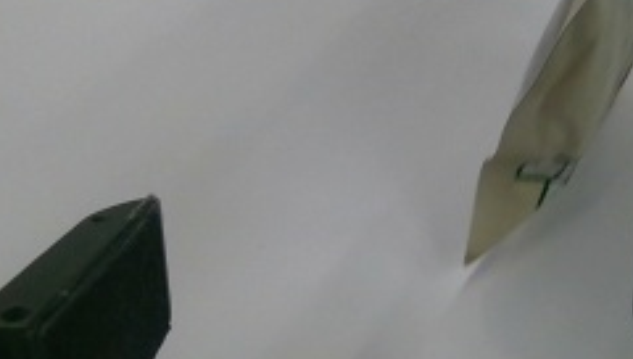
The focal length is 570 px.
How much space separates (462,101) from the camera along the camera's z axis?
243 millimetres

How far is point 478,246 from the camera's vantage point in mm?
195

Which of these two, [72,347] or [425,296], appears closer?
[72,347]

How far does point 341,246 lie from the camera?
0.679ft

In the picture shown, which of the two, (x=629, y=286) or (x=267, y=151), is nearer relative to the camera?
(x=629, y=286)

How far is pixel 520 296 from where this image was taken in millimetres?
191

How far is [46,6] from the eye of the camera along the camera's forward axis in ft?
0.983

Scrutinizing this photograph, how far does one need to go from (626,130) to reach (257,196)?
152 mm

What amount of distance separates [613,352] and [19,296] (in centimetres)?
17.5

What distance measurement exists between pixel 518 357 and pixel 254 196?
11.0 centimetres

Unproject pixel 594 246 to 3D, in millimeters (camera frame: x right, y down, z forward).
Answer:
(100, 24, 199)

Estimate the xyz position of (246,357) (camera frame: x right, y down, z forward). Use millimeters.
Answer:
(-22, 58, 186)

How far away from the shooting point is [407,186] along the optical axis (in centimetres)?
22.0

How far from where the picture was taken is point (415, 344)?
18.4 centimetres

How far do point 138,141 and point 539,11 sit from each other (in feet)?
0.641

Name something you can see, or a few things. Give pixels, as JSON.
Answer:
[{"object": "pouch", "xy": [576, 91]}]

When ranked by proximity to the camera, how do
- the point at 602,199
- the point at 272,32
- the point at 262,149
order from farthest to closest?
1. the point at 272,32
2. the point at 262,149
3. the point at 602,199

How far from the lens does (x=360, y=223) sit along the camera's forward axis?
212 millimetres
